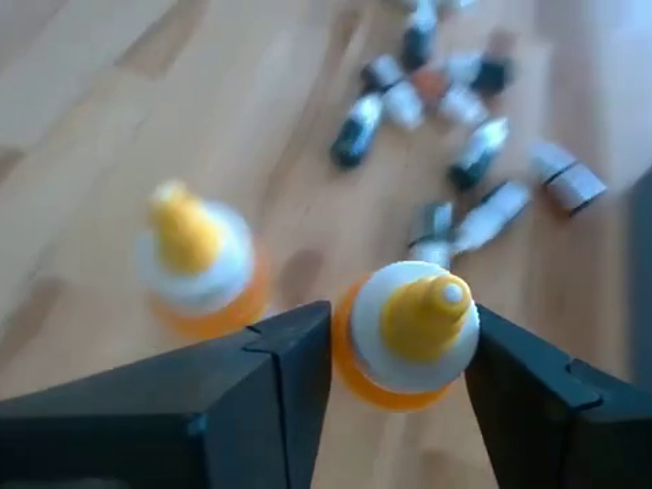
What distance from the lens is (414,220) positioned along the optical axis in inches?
9.03

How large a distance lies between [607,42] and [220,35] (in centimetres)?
27.3

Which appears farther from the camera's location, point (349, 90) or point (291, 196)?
point (349, 90)

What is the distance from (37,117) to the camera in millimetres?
248

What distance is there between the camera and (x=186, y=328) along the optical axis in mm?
125

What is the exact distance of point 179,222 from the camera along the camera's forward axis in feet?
0.33

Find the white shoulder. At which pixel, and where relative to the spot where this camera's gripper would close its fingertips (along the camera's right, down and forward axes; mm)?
(382, 351), offset (-8, 3, -20)

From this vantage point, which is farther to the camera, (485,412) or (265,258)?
(265,258)

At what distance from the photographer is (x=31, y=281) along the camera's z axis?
208mm

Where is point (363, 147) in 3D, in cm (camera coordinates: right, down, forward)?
(2.0, -5.2, 23.3)

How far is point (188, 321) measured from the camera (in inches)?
4.79

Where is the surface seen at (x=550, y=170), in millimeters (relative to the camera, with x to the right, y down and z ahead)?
(124, -41, 232)

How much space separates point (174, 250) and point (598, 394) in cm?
8.9

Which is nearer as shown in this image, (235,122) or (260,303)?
(260,303)

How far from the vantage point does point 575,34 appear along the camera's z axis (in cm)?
30.5

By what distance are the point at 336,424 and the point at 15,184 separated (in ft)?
0.64

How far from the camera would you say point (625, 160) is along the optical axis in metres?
0.26

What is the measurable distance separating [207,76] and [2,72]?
112 millimetres
